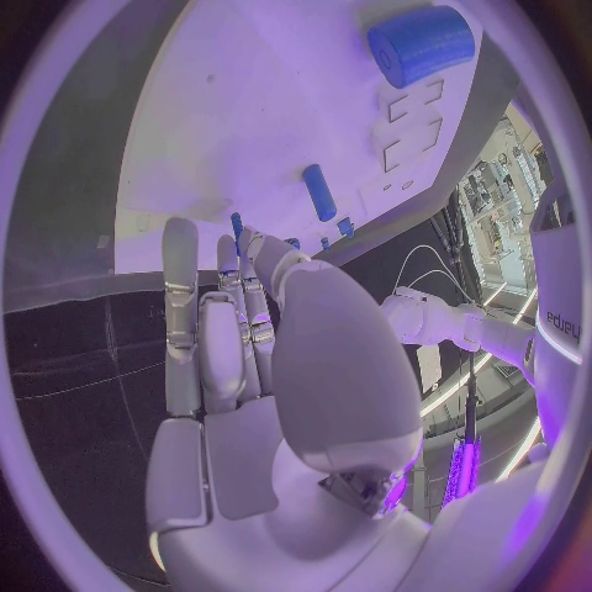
I need to know which of the spot at (184, 135) and the spot at (417, 227) is farther from the camera.
=> spot at (417, 227)
Checking: how far is the spot at (199, 146) from my camera right now? [centimetres] Leave out the unit.
=> 7.9
Camera-to-spot at (290, 144) range? [centimetres] Leave out the unit.
=> 10.6
